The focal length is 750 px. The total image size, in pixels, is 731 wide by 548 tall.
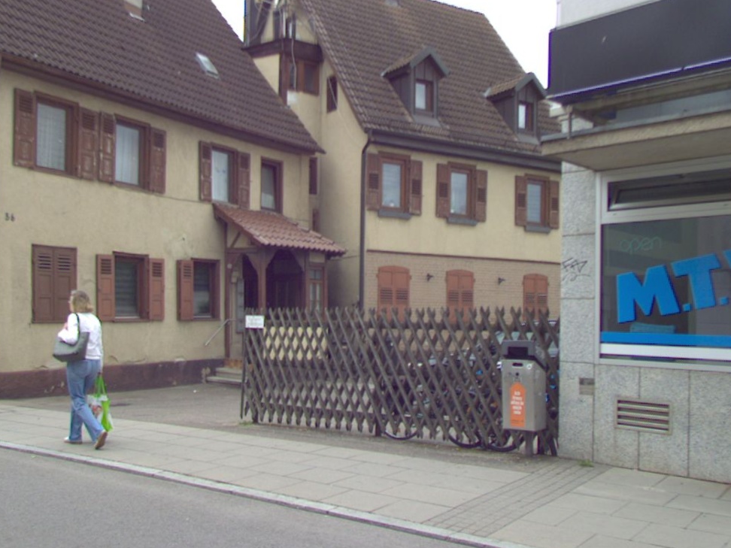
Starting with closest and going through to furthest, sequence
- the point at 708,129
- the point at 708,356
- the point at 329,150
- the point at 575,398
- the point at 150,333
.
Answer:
the point at 708,129, the point at 708,356, the point at 575,398, the point at 150,333, the point at 329,150

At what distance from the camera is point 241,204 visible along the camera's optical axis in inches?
716

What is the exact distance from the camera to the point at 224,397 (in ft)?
49.0

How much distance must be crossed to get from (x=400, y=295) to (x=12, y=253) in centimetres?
1036

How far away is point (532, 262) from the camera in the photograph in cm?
2325

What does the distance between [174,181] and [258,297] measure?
13.3 feet

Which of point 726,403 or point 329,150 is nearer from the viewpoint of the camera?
point 726,403

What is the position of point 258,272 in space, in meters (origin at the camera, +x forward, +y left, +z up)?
(19.07, 2.76, 0.03)

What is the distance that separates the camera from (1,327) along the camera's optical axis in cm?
1255

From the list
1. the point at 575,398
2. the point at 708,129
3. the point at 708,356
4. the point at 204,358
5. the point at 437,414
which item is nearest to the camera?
the point at 708,129

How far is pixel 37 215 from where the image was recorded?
1323 centimetres

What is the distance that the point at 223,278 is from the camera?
57.7 ft

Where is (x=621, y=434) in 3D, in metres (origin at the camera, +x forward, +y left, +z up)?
(7.23, -2.38, -1.46)

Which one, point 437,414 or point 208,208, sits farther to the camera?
point 208,208

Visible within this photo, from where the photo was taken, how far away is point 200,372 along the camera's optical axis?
16746mm

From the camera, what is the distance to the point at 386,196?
2062 cm

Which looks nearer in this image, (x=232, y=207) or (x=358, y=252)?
(x=232, y=207)

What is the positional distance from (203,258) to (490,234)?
9088 mm

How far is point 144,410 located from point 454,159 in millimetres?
12552

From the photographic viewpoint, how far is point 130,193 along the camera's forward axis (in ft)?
49.8

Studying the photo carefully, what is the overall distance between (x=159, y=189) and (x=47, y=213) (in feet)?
9.33

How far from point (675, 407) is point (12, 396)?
10620 mm

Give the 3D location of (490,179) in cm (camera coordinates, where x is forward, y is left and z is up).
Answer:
(2239, -360, 266)
